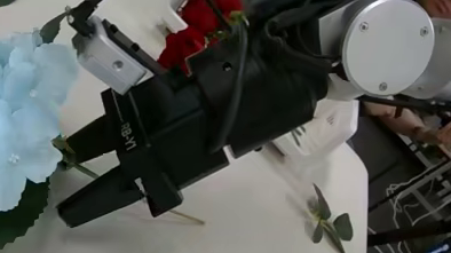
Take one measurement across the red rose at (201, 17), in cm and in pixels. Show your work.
True span ≈ 6.4 cm
Edges: (187, 3), (214, 30)
Span in the image = √((214 − 187)² + (30 − 3)²) = 38 px
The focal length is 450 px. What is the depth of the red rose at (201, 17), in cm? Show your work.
Distance = focal length × true span / span in the image = 450 × 6.4 / 38 = 75.8 cm
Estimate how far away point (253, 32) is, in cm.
31.5
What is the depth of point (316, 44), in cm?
30.6
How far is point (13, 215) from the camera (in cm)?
28.5
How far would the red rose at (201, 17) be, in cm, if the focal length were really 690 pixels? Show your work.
Distance = focal length × true span / span in the image = 690 × 6.4 / 38 = 116.2 cm
